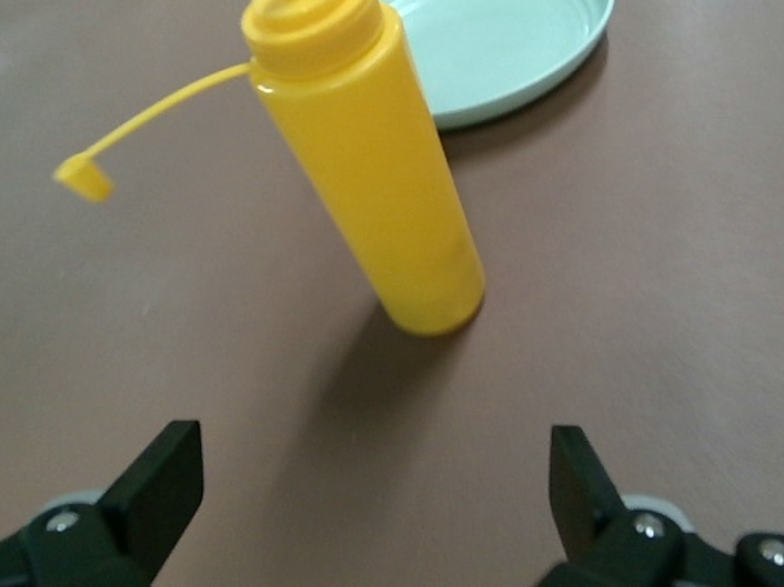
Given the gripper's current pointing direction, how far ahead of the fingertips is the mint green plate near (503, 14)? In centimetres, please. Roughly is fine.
About 26 centimetres.
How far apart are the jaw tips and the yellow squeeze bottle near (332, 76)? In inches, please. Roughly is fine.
About 4 inches.
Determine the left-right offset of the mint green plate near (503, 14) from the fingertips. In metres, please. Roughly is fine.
Right 0.07 metres.
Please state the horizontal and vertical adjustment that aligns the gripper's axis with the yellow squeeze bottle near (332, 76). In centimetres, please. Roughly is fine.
Left 1 centimetre, then up 10 centimetres.
